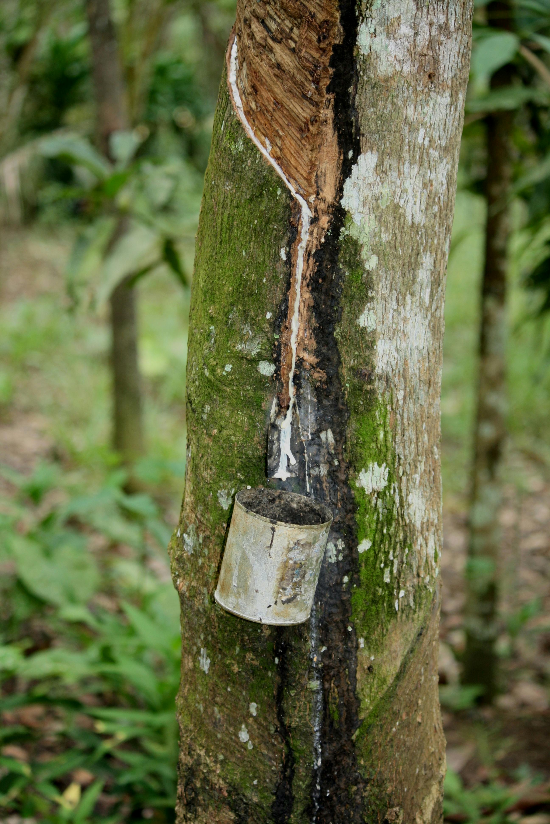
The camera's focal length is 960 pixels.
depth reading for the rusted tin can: 759 millimeters
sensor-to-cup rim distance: 764 millimeters
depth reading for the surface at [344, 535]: 800 millimeters
